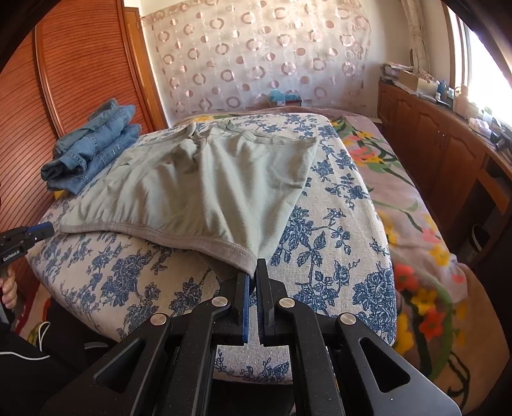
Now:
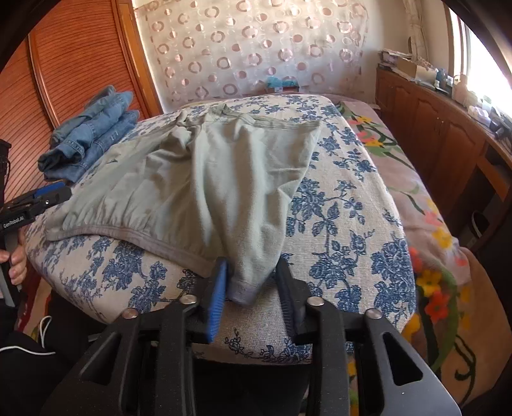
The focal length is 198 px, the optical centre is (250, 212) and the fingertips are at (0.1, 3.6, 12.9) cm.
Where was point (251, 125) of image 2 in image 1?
[252, 142]
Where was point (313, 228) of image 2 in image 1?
[298, 258]
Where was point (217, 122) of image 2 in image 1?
[221, 137]
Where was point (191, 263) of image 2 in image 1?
[183, 287]
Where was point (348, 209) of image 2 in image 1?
[335, 239]
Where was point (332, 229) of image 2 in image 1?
[317, 260]
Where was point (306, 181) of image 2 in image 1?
[296, 209]
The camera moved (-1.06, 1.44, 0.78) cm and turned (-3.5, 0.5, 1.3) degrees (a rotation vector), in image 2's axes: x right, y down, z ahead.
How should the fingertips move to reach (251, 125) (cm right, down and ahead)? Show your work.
Match in image 1: (252, 142)
Lens distortion: small
With the camera's turn undone = (252, 142) rotated by (3.5, -0.5, -1.3) degrees = (249, 128)
Parallax in y = 128 - 125 = 3 px, too small to triangulate
Estimated depth ≈ 27.9 cm
Right of the camera ≈ 0.1 cm
Down from the camera ≈ -13.1 cm
Offset = (right, down, depth) - fingertips = (0.1, -13.1, 27.9) - (0.1, 3.6, 12.9) = (0.0, -16.7, 15.0) cm
Between the fingers? no
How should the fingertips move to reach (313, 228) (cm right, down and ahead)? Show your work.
Match in image 1: (298, 258)
Lens distortion: small
With the camera's turn undone = (298, 258) rotated by (3.5, -0.5, -1.3) degrees = (296, 244)
Parallax in x = 296 - 313 = -17 px
Pixels from centre = 296 - 250 = 46 px
Depth = (focal length × move right - pixels from centre × move ahead) / parallax = (198 × (-1.06) - 46 × 0.78) / (-17) = (-209.88 - 35.88) / (-17) = -245.76 / (-17) = 14.5 cm
Right of the camera ≈ 4.8 cm
Down from the camera ≈ 1.2 cm
Offset = (right, down, depth) - fingertips = (4.8, 1.2, 14.5) - (0.1, 3.6, 12.9) = (4.7, -2.4, 1.6) cm
Between the fingers? no
